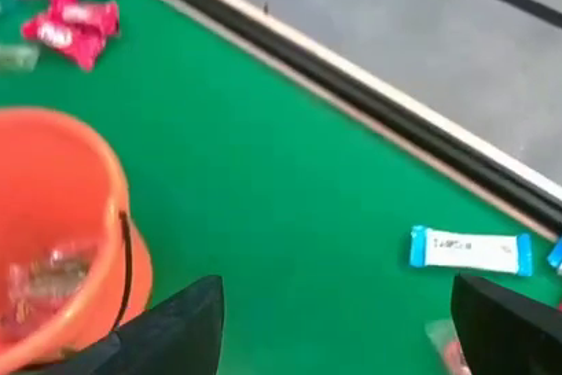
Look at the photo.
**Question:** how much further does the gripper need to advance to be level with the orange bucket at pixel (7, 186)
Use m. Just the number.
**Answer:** 0.209

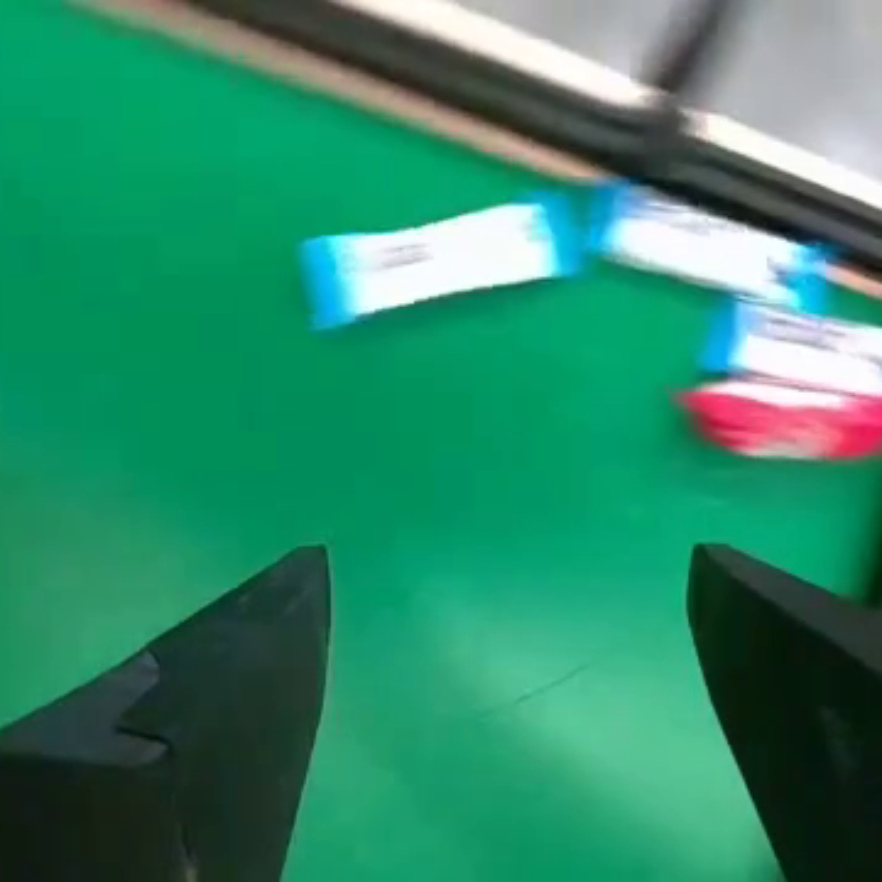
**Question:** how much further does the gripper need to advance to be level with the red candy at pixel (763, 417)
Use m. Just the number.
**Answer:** 0.199

